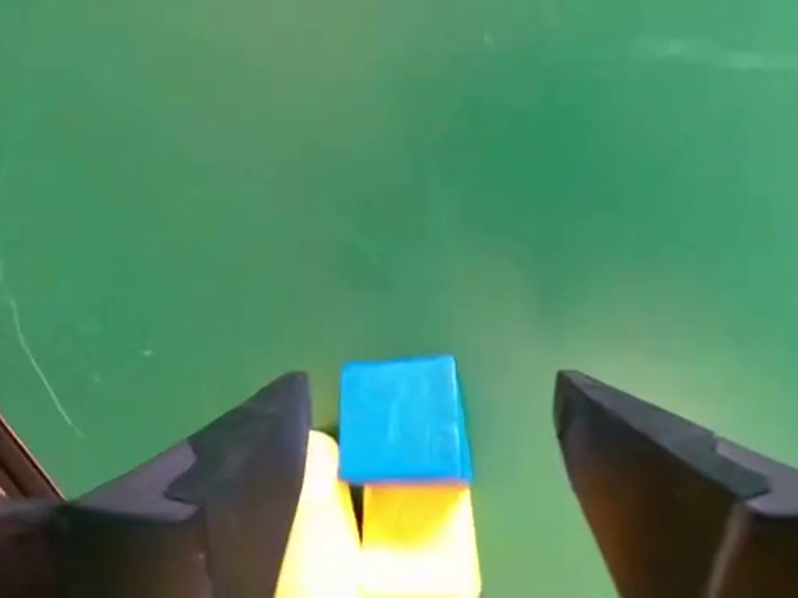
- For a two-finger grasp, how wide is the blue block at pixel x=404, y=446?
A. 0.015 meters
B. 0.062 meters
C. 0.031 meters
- C. 0.031 meters
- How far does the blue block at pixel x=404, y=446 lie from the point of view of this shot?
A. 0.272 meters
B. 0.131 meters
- B. 0.131 meters
